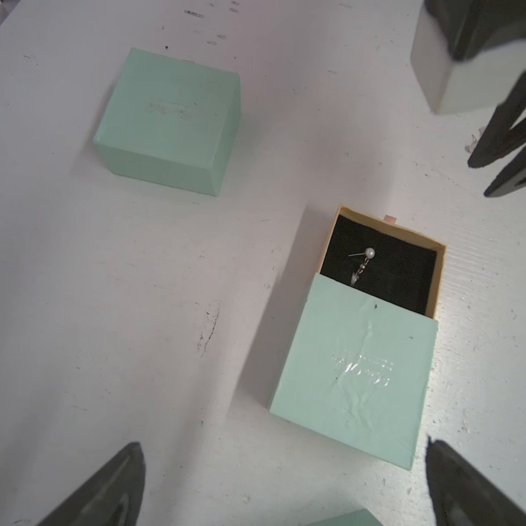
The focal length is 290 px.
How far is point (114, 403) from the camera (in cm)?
20.1
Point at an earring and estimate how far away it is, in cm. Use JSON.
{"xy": [367, 253], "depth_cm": 22.5}
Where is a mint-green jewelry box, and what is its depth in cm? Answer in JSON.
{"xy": [163, 139], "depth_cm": 22.0}
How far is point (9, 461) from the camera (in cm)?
18.8
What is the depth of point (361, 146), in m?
0.278
